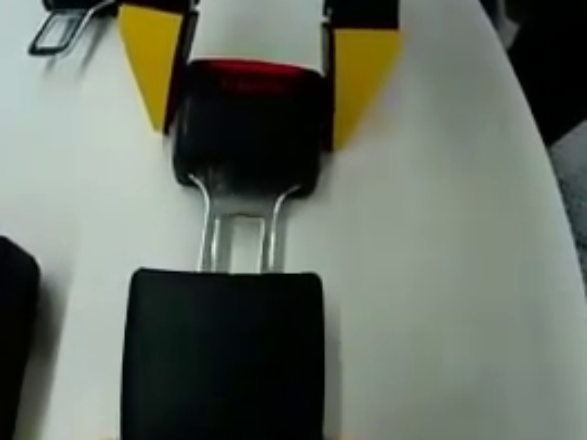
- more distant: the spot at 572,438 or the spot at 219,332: the spot at 572,438
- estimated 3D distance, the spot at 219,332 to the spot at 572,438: 13.7 centimetres
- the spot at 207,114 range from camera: 14.8 centimetres
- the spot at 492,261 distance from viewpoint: 16.5 centimetres
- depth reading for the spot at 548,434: 13.7 centimetres
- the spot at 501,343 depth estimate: 15.0 centimetres
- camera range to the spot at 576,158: 18.2 centimetres
